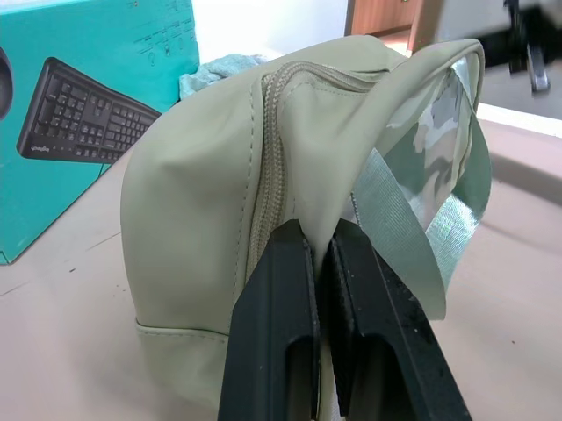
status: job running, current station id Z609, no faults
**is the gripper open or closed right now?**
it's closed, pinching some fabric between its fingers.

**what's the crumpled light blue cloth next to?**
it's next to the teal box-like thing at the back left.

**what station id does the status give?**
Z609

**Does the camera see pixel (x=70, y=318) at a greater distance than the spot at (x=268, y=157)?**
yes

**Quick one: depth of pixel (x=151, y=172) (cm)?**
10.6 centimetres

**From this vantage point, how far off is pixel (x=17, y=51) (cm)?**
25.1 centimetres

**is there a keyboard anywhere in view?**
yes, there's a black keyboard in view.

